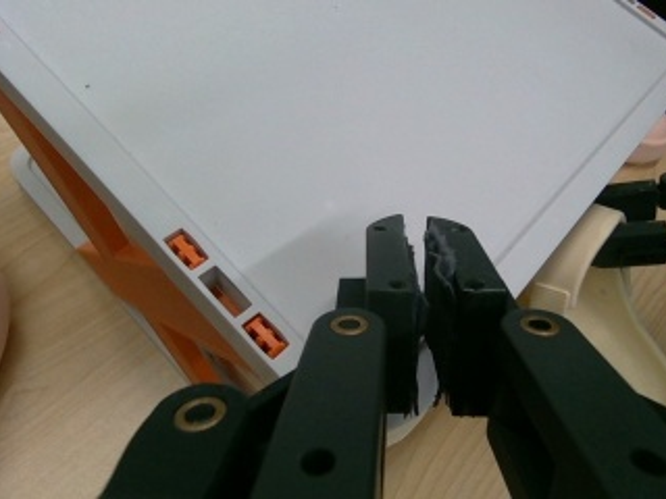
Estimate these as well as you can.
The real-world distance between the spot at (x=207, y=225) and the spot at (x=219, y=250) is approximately 0.8 centimeters.
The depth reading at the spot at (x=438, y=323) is 8.4 centimeters.
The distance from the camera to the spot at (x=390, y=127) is 13.5 centimeters.
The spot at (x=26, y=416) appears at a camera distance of 23.3 centimeters.
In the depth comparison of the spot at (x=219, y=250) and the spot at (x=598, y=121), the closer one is the spot at (x=219, y=250).
